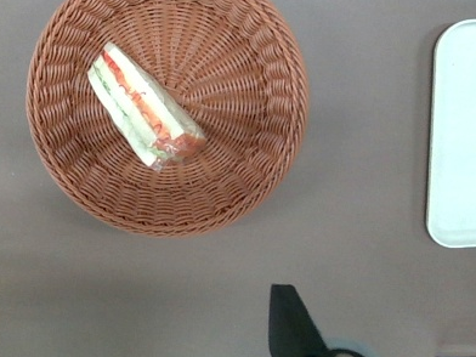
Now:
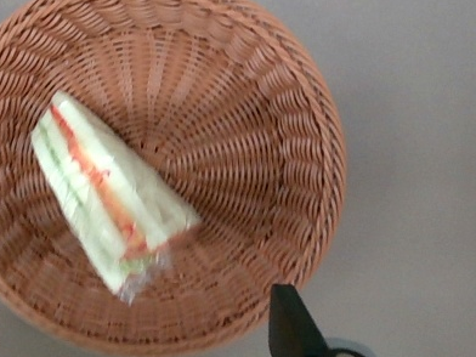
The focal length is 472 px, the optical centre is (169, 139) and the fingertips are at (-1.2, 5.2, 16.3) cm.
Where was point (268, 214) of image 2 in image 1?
[255, 138]
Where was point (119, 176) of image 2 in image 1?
[152, 95]
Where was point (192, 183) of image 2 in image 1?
[200, 112]
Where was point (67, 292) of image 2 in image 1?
[108, 190]
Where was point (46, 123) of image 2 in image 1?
[99, 64]
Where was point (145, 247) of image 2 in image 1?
[169, 138]
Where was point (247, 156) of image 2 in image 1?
[240, 93]
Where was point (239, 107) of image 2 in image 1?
[235, 57]
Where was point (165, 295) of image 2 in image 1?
[179, 197]
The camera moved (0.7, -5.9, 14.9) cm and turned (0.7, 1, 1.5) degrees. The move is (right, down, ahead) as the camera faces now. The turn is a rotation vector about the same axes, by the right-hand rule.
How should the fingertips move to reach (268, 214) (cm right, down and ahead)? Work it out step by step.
Match in image 1: (255, 138)
Lens distortion: small
Without the rotation = (255, 138) rotated by (-0.7, -1, -1.5) degrees = (247, 142)
Disparity in y = 142 − 214 = -72 px
Pixels from centre = 142 − 139 = 3 px
Depth = (focal length × move down − pixels from centre × move ahead) / disparity = (472 × (-5.9) − 3 × 14.9) / (-72) = (-2784.8 − 44.7) / (-72) = -2829.5 / (-72) = 39.3 cm
Right of the camera = (x − centre x) × depth / focal length = (268 − 169) × 39.3 / 472 = 8.2 cm
Down from the camera = (y − centre y) × depth / focal length = (214 − 139) × 39.3 / 472 = 6.2 cm
Offset = (right, down, depth) − fingertips = (8.2, 6.2, 39.3) − (-1.2, 5.2, 16.3) = (9.4, 1.0, 23.0) cm
Between the fingers? no
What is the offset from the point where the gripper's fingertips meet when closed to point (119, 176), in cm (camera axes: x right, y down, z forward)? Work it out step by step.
Match in image 1: (152, 95)
Lens distortion: small
Without the rotation = (152, 95) rotated by (-0.7, -1, -1.5) degrees = (143, 101)
Disparity in y = 101 − 176 = -75 px
Pixels from centre = 101 − 139 = -38 px
Depth = (focal length × move down − pixels from centre × move ahead) / disparity = (472 × (-5.9) − (-38) × 14.9) / (-75) = (-2784.8 − (-566.2)) / (-75) = -2218.6 / (-75) = 29.6 cm
Right of the camera = (x − centre x) × depth / focal length = (119 − 169) × 29.6 / 472 = -3.1 cm
Down from the camera = (y − centre y) × depth / focal length = (176 − 139) × 29.6 / 472 = 2.3 cm
Offset = (right, down, depth) − fingertips = (-3.1, 2.3, 29.6) − (-1.2, 5.2, 16.3) = (-1.9, -2.9, 13.3) cm
Between the fingers? no
